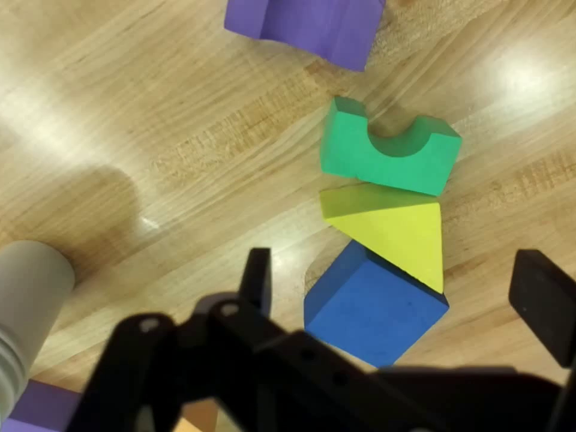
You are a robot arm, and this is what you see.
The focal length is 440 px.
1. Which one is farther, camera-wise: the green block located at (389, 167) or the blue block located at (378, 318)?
blue block
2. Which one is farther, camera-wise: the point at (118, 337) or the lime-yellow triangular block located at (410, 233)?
lime-yellow triangular block located at (410, 233)
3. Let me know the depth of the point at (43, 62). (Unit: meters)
0.270
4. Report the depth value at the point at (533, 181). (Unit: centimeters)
29.3
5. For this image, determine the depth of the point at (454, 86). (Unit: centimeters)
26.4
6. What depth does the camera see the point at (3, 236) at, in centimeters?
32.8
